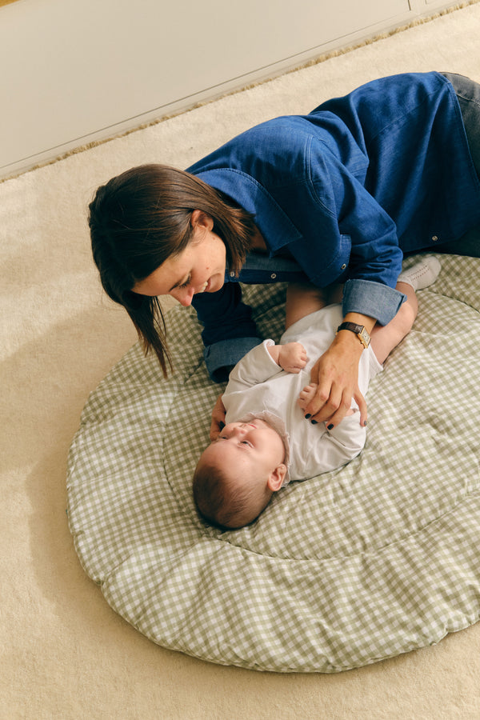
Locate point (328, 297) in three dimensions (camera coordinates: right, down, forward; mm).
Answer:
(211, -150, 1574)

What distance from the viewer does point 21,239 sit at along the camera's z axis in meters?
2.33

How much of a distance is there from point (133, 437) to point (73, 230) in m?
1.04

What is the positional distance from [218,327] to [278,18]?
4.79ft

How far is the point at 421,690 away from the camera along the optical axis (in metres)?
1.16

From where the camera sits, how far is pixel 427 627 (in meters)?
1.14

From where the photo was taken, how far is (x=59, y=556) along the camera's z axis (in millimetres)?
1505

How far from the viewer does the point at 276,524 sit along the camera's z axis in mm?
1321

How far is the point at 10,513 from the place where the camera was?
1.61 m

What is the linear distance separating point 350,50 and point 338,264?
1.47 meters

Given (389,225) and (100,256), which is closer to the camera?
(100,256)

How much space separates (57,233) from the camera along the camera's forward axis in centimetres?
231

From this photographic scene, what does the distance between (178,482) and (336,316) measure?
509mm

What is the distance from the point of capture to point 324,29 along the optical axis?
2480 millimetres

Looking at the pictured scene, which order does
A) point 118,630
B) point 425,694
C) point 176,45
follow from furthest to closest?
point 176,45
point 118,630
point 425,694

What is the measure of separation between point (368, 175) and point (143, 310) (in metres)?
0.61

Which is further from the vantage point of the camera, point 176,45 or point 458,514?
point 176,45

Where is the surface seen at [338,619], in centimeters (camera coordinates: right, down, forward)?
(18, 47, 119)

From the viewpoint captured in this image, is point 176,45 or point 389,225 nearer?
point 389,225

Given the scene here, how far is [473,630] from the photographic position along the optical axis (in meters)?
1.18

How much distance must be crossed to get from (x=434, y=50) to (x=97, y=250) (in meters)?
1.80

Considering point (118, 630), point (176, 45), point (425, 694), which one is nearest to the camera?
point (425, 694)

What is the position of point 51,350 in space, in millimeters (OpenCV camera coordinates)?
(-565, -30, 1979)
